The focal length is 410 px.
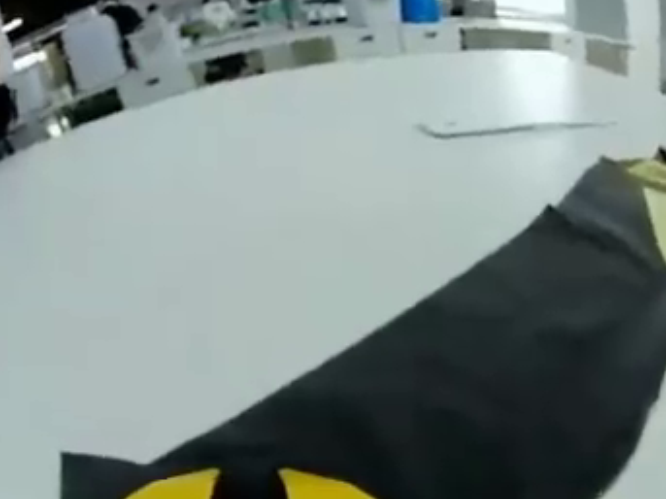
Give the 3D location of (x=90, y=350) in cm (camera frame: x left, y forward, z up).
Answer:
(12.6, 18.5, -5.2)

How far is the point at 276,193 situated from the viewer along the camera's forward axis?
12.38 inches

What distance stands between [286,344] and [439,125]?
1.071 ft

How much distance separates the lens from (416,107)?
1.608ft

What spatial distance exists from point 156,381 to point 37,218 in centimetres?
32.7

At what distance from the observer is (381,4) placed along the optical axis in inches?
83.72

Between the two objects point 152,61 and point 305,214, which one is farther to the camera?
point 152,61

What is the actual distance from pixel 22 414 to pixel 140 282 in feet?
0.359

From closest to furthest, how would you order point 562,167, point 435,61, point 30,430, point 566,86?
point 30,430
point 562,167
point 566,86
point 435,61

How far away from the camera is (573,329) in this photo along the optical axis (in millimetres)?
161

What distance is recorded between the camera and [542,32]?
2.404 m

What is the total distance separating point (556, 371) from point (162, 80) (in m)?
2.201

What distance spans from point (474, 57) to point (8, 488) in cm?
104.3

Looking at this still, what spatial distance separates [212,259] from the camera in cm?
24.5

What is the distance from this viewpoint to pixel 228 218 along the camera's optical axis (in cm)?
28.9

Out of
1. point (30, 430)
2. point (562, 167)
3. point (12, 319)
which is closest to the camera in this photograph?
point (30, 430)

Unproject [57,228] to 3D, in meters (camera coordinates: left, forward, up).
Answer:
(0.259, 0.331, 0.028)

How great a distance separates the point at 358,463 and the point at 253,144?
0.368 meters

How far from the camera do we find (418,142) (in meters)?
0.382

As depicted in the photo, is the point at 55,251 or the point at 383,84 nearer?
the point at 55,251

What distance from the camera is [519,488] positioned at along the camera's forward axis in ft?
0.358

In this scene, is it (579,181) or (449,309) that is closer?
(449,309)

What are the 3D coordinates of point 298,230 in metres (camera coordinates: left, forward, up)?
(0.022, 0.263, 0.012)
